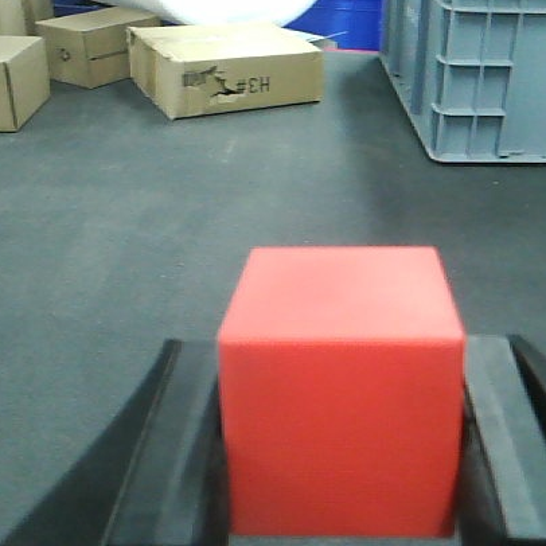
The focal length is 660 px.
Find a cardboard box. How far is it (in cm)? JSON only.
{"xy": [229, 67], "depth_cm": 101.6}
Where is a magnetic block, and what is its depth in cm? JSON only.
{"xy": [342, 338], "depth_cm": 8.7}
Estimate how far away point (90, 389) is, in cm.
48.7
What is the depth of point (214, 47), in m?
1.051
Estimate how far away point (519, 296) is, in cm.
61.5
